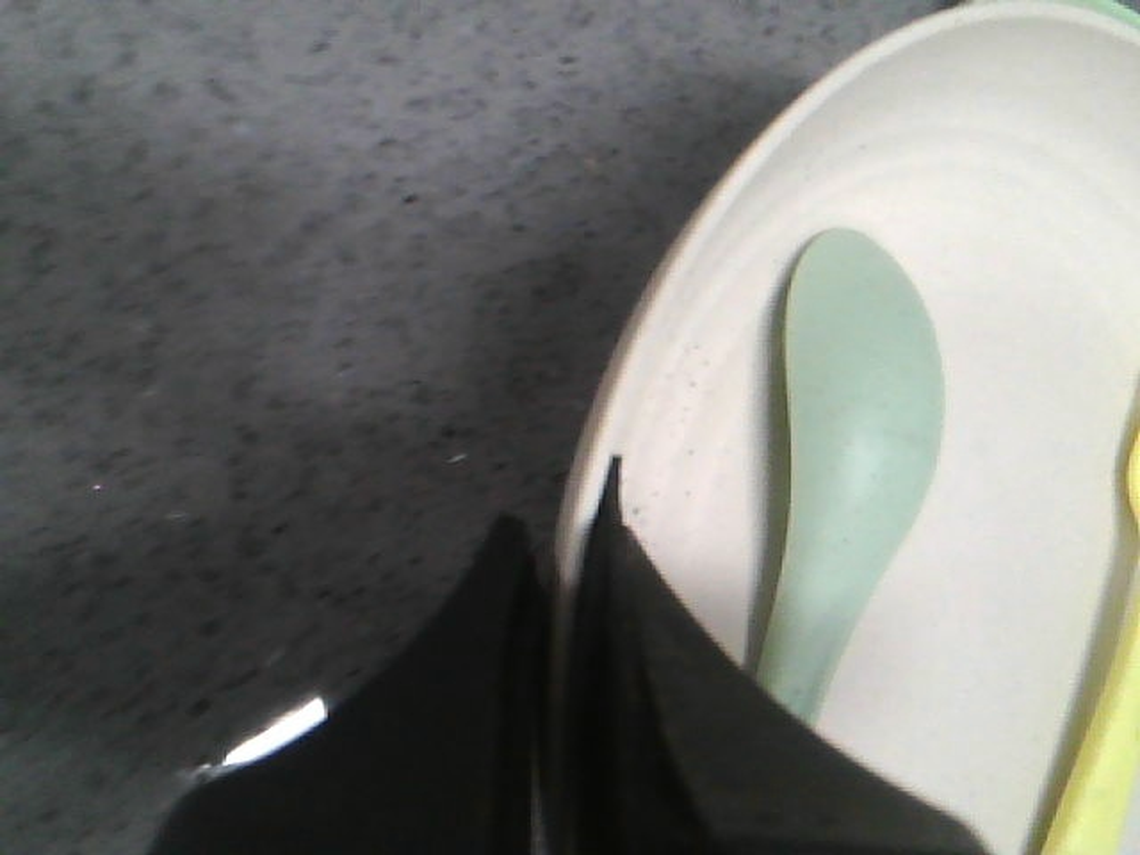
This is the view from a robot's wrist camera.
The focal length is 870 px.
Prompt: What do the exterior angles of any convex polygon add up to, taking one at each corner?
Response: They always add up to 360 degrees.

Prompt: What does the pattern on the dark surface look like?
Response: It is dark grey with lots of small black speckles scattered over it.

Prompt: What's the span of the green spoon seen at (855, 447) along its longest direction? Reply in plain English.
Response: Roughly 8.6 centimeters at its longest.

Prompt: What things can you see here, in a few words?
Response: Pale dish, green spoon, yellow utensil, dark gripper, speckled surface

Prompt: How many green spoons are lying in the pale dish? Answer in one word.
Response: One

